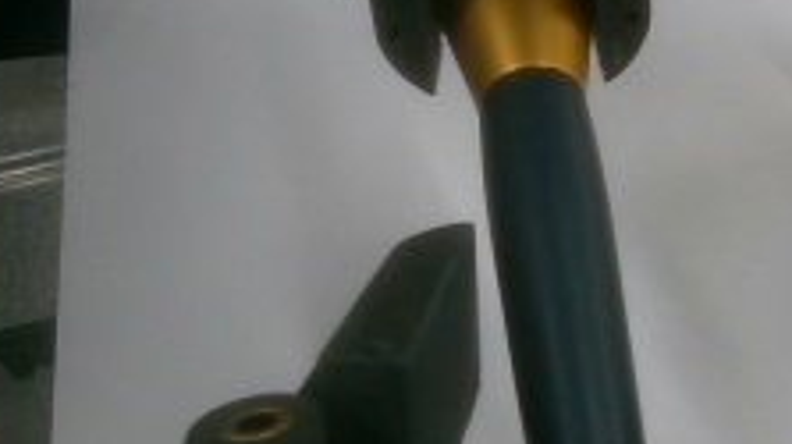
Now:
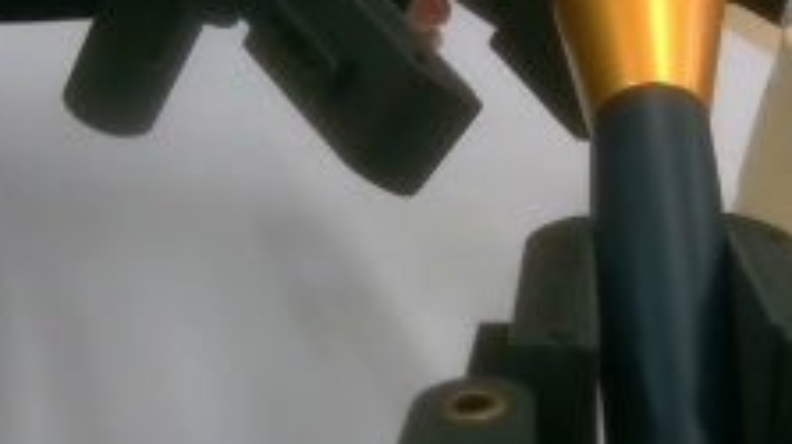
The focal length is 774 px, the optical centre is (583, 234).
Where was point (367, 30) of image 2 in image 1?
moved
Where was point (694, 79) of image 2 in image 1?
moved
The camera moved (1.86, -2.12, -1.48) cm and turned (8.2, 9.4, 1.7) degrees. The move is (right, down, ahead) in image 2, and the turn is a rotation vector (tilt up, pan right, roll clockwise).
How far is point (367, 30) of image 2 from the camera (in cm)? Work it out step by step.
Match in image 1: it moved, so can't triangulate
Depth ≈ 12.2 cm
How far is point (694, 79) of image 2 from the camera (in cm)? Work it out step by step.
Match in image 1: it moved, so can't triangulate
Depth ≈ 9.9 cm
